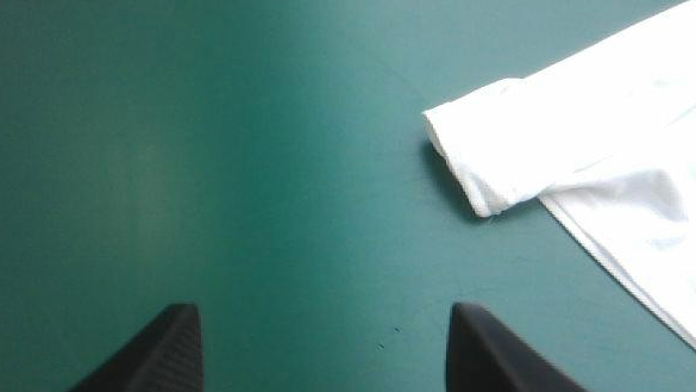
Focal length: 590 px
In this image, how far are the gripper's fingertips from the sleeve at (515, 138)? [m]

0.308m.

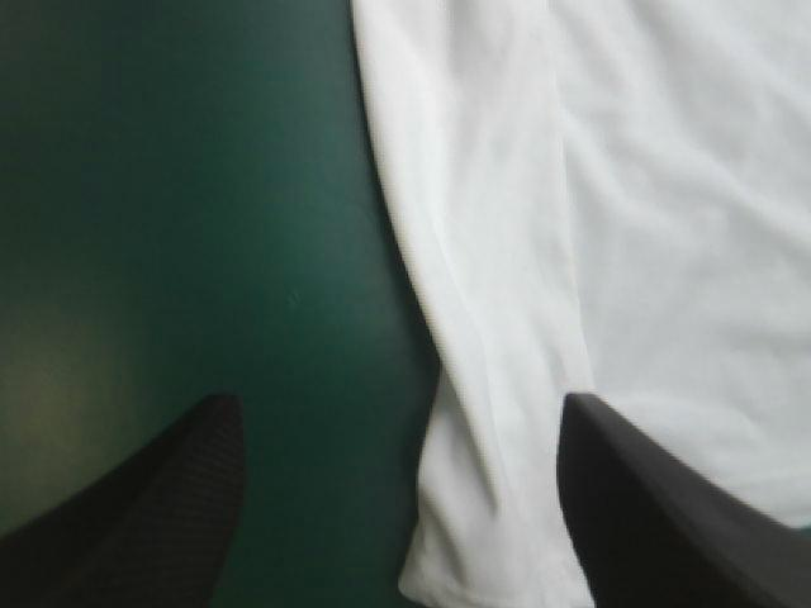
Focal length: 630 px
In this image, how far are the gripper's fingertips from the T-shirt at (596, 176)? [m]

0.182m.

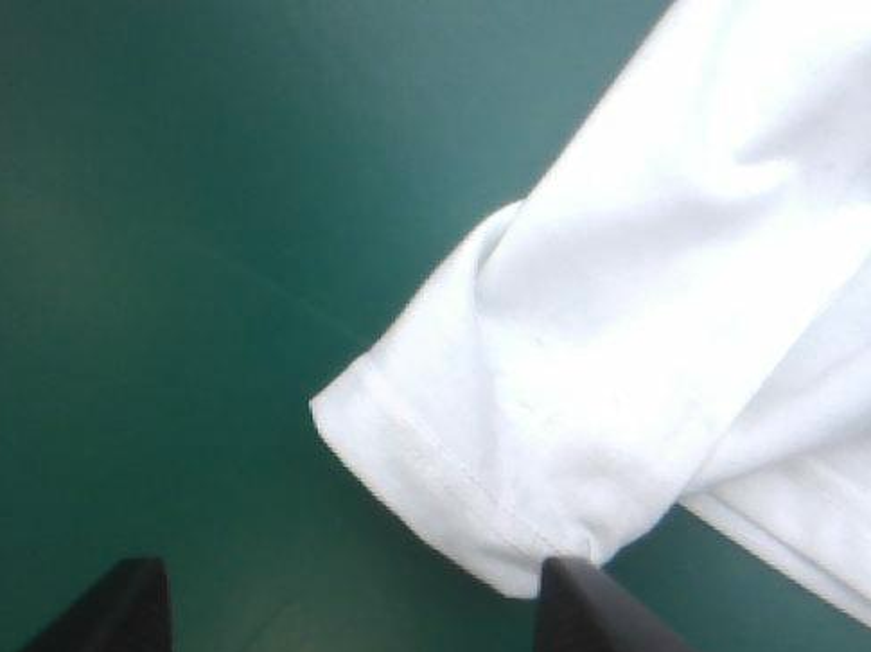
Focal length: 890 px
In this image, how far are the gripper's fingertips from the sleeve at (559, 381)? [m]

0.130m.

